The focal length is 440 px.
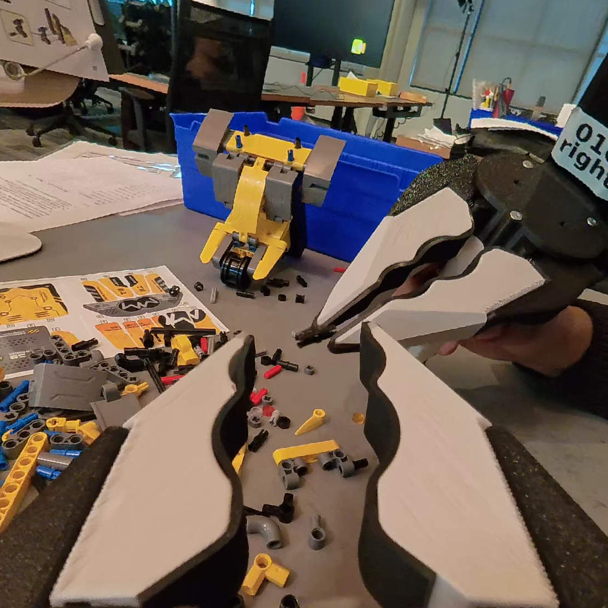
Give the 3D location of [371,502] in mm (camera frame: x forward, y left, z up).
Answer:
(74, -12, -35)

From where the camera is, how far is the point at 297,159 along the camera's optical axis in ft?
1.329

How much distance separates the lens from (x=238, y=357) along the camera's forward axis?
11.9 cm

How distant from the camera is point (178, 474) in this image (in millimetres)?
78

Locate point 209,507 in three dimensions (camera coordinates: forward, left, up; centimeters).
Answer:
(7.1, 1.6, -3.5)

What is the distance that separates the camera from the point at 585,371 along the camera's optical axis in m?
0.327

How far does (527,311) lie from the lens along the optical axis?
18.7cm

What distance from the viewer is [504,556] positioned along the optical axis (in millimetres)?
62

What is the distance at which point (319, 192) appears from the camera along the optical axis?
398 mm

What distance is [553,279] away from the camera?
7.92 inches

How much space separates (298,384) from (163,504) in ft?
0.766

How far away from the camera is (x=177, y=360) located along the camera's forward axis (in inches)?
11.90

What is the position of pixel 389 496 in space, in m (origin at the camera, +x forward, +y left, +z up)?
(0.073, -0.015, -0.034)

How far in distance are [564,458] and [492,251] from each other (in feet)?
0.555

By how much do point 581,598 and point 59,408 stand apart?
0.823 ft
